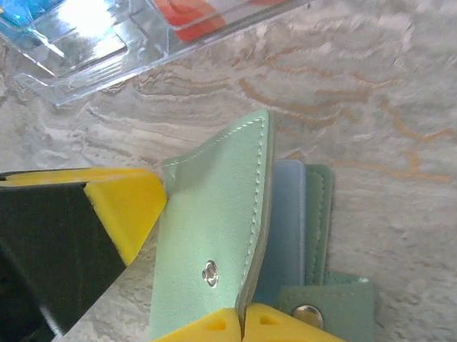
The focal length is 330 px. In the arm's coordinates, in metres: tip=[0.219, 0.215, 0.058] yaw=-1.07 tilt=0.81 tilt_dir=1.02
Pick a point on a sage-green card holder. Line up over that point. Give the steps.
Sage-green card holder: pixel (214, 220)
Where the gripper would land: (291, 310)
Gap right in the image: about -0.016 m
Gap up in the image: about 0.033 m
Image right, in the arm's axes = (cos(yaw), sin(yaw)) = (cos(-1.07), sin(-1.07)) = (0.480, -0.877)
Image up, in the arm's axes = (-sin(yaw), cos(yaw)) = (0.877, 0.480)
Move = gap right * image right + gap up * image up = -0.016 * (0.480, -0.877) + 0.033 * (0.877, 0.480) = (0.021, 0.030) m
Target = tip + move = (0.219, 0.215) + (0.021, 0.030) = (0.240, 0.245) m
Length of the move = sqrt(0.021^2 + 0.030^2) = 0.037 m
Lined up before the move (within 0.02 m)? 0.037 >= 0.02, so no
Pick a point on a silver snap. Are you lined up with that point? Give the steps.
Silver snap: pixel (210, 274)
Where the gripper would land: (291, 310)
Gap right in the image: about -0.019 m
Gap up in the image: about 0.014 m
Image right, in the arm's axes = (cos(yaw), sin(yaw)) = (cos(-1.07), sin(-1.07)) = (0.480, -0.877)
Image up, in the arm's axes = (-sin(yaw), cos(yaw)) = (0.877, 0.480)
Move = gap right * image right + gap up * image up = -0.019 * (0.480, -0.877) + 0.014 * (0.877, 0.480) = (0.003, 0.023) m
Target = tip + move = (0.219, 0.215) + (0.003, 0.023) = (0.222, 0.238) m
Length of the move = sqrt(0.003^2 + 0.023^2) = 0.023 m
Lined up (within 0.02 m)? 0.023 >= 0.02, so no
